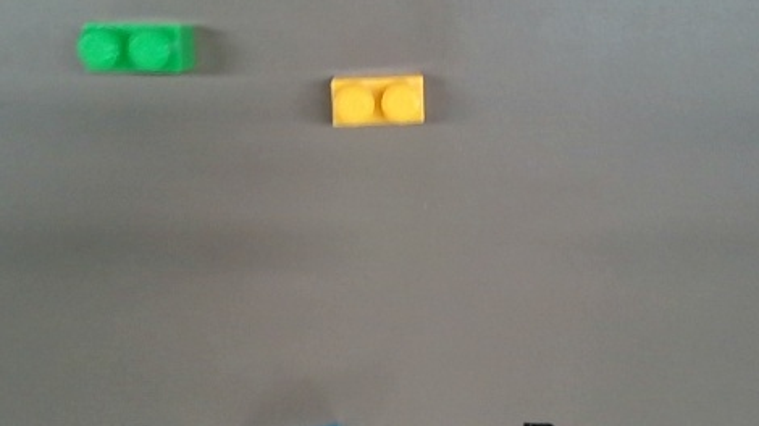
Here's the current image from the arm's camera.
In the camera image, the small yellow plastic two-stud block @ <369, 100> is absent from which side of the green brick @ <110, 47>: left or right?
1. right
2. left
2. left
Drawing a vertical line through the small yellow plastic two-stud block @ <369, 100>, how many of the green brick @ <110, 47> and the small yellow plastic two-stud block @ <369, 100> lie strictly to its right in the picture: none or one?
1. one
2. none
2. none
